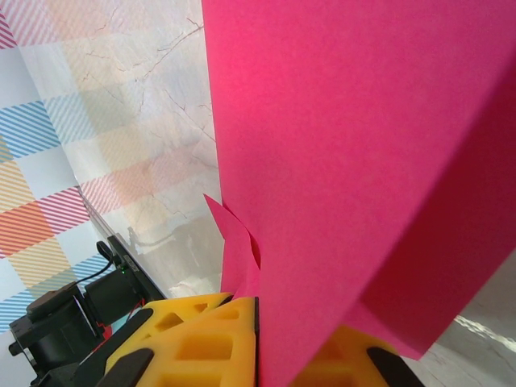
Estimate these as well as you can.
Q: The pink paper at <237, 262> within 0.1m of the fingers' ends?
A: yep
